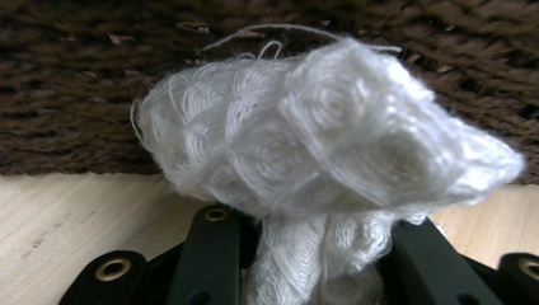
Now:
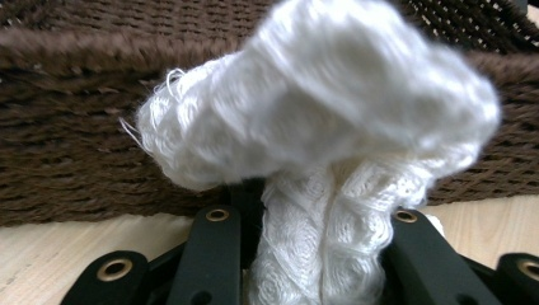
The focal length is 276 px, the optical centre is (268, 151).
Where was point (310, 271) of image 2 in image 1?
moved
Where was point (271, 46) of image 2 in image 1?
moved
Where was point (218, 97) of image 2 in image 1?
moved
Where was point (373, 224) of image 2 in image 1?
moved
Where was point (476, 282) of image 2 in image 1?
on the gripper
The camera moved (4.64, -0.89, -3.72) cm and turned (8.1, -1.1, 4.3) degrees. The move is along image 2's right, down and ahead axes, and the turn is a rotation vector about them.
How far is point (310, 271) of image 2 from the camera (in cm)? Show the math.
Match in image 1: it moved, so can't triangulate
Depth by eye ~ 6.8 cm
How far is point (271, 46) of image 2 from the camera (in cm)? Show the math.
Match in image 1: it moved, so can't triangulate
Depth by eye ~ 5.3 cm
